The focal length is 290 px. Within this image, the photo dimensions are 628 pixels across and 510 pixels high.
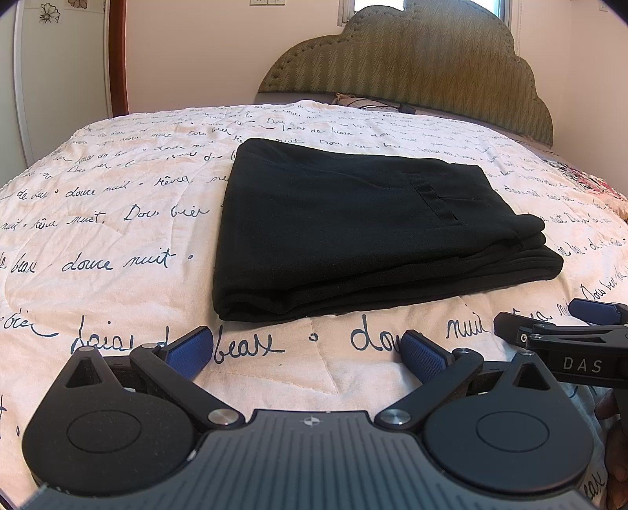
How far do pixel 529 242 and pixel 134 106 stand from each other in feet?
5.512

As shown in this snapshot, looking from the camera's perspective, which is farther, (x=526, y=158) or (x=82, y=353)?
(x=526, y=158)

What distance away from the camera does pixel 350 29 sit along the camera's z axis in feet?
3.457

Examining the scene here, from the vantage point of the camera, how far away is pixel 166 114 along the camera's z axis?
549 millimetres

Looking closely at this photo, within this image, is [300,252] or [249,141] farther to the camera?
[249,141]

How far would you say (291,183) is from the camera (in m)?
0.221

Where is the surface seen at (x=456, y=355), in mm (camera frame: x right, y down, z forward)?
(54, 33, 92)

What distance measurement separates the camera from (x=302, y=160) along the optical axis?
0.873ft

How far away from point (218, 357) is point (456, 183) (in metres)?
0.248

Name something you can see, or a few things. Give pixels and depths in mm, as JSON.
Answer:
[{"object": "olive padded headboard", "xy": [412, 59], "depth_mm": 1154}, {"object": "cream quilt", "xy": [118, 235], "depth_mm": 191}]

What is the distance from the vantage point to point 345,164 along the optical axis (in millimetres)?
263

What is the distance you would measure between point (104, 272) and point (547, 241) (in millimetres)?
395

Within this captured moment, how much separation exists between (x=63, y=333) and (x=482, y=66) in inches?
75.65

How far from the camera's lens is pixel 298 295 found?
0.460 ft

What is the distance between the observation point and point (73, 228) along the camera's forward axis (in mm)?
192

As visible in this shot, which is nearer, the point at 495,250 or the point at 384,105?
the point at 495,250

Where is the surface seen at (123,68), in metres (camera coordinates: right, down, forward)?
(-0.936, -0.990, 1.008)

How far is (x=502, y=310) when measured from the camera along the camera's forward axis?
16.1 centimetres
